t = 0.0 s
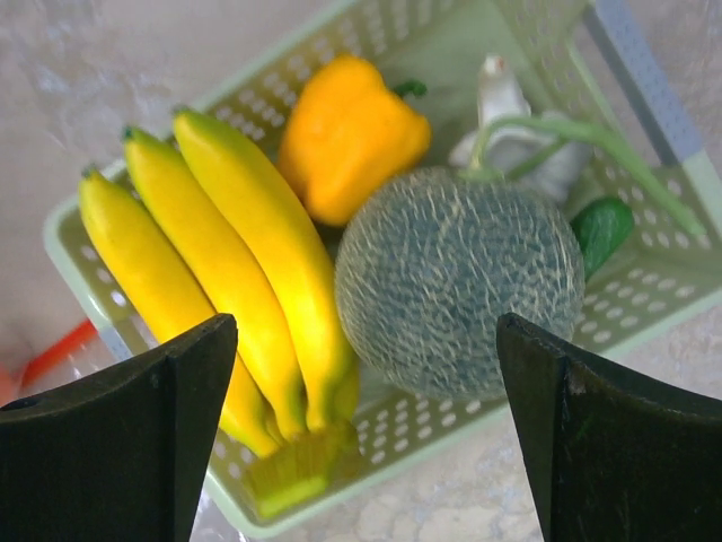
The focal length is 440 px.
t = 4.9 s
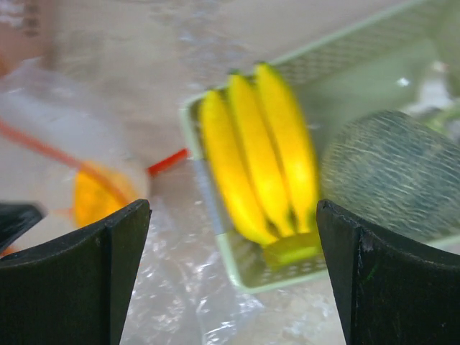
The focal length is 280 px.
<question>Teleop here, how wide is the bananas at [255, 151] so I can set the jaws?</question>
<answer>I'd estimate 2.7 cm.</answer>
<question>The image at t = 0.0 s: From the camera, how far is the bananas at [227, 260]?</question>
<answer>22.0 cm, roughly.</answer>
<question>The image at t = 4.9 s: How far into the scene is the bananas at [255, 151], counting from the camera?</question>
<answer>Maybe 27.0 cm.</answer>
